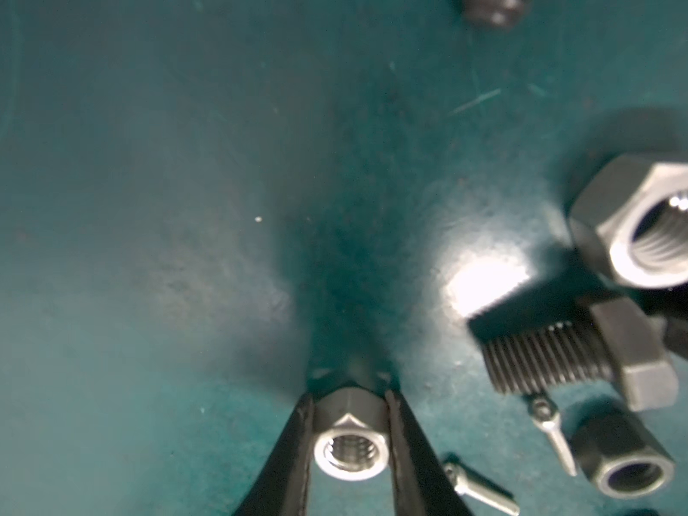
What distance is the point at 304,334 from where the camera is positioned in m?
0.086

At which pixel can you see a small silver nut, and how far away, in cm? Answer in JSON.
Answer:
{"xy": [350, 456], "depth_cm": 9.1}

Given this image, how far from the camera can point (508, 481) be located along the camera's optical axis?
10.6 cm

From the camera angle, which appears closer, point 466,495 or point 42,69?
point 42,69

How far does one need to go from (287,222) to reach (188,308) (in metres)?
0.041

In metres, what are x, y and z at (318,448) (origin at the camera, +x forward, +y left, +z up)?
(0.086, 0.007, -0.052)

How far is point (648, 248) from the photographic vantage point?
2.32 inches

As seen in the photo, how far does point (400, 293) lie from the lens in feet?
0.252

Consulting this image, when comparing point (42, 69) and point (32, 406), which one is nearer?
point (42, 69)

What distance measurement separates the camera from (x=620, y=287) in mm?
70

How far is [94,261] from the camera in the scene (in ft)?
0.267

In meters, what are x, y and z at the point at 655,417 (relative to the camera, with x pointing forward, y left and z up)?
(0.087, -0.096, -0.046)

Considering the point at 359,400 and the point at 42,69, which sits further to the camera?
the point at 359,400

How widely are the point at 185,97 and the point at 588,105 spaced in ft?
0.272

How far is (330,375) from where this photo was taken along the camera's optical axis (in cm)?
9.1

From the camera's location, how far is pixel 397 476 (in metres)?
0.077

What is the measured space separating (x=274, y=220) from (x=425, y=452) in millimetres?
65

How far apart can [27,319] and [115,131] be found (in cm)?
7.0
